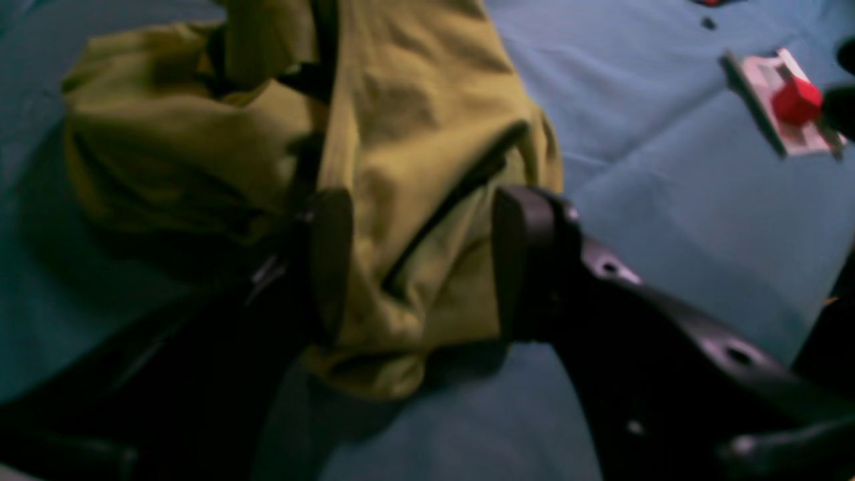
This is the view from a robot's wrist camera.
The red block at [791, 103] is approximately 4 cm in width.
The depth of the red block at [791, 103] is 31 cm.
